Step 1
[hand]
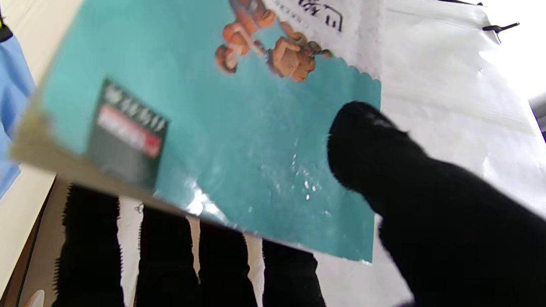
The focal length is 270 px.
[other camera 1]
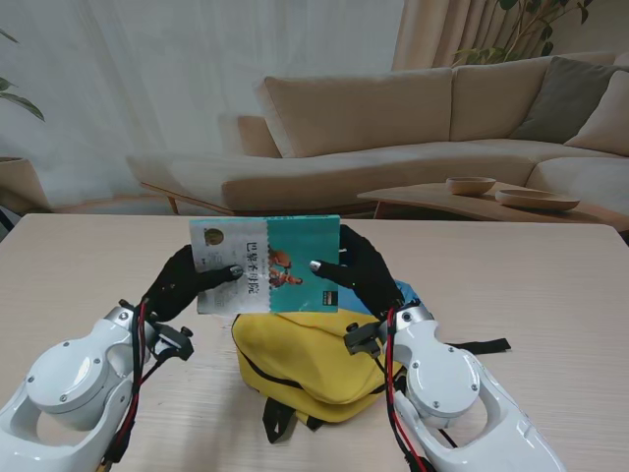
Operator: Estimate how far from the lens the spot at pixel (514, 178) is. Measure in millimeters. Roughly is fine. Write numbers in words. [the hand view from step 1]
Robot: six hundred seventy millimetres
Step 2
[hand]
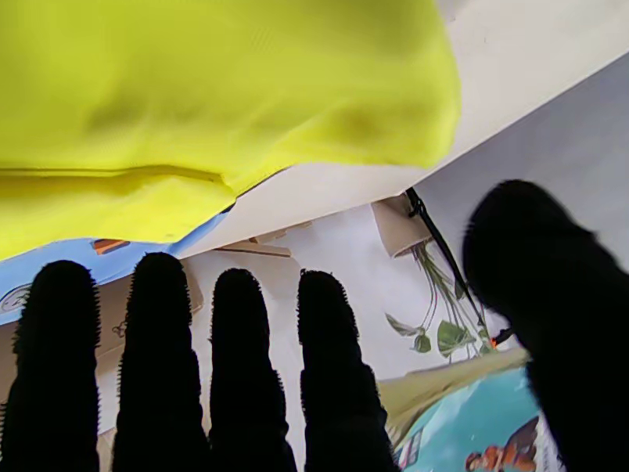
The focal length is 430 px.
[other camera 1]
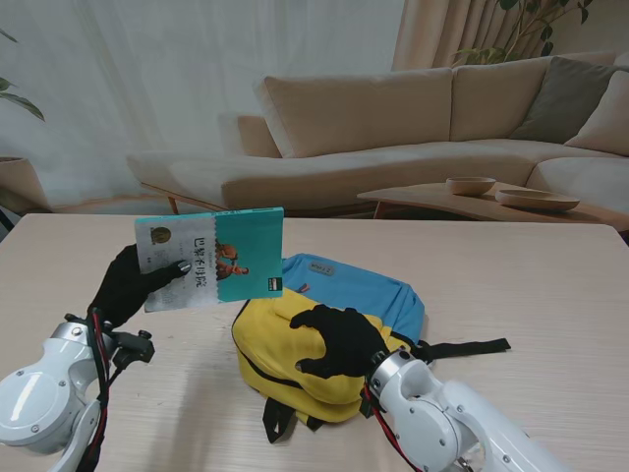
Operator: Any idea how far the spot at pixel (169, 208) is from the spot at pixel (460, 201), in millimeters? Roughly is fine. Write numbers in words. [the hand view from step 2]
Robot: nine hundred fifty-three millimetres
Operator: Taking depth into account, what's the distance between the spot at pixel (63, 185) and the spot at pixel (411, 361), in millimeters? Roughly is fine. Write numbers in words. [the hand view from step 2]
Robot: eight hundred twenty-six millimetres
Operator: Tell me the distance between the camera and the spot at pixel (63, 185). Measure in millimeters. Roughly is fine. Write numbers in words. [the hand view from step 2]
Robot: one hundred fifty-nine millimetres
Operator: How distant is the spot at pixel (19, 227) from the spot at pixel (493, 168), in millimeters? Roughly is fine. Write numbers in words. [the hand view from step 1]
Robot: nine hundred five millimetres
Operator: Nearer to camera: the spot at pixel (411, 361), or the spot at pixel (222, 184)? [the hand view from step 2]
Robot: the spot at pixel (222, 184)
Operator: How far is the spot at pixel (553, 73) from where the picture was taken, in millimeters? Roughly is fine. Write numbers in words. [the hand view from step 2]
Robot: five hundred seventy-three millimetres
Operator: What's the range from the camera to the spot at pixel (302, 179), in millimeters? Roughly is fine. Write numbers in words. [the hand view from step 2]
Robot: four hundred sixty-five millimetres
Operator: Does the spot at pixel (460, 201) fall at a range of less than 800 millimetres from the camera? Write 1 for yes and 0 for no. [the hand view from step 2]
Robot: 0
